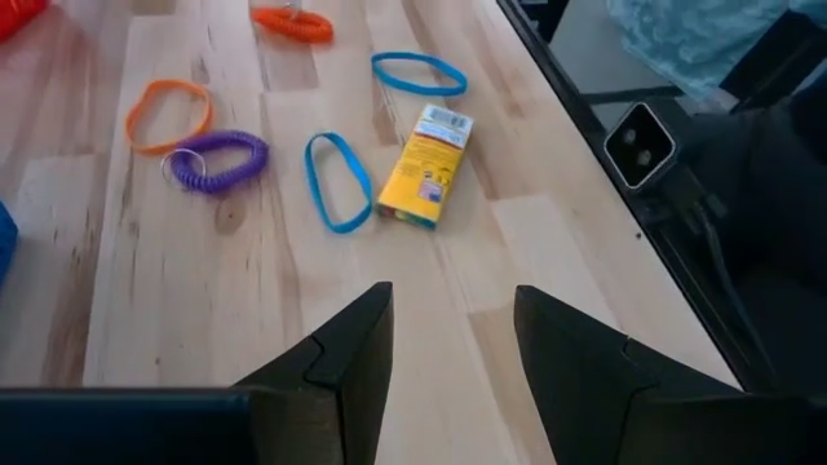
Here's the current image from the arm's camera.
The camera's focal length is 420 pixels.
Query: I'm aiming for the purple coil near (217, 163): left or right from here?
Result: left
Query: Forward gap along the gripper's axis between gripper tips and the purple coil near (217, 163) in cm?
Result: 15.9 cm
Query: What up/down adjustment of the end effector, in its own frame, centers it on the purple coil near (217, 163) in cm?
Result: up 1.0 cm
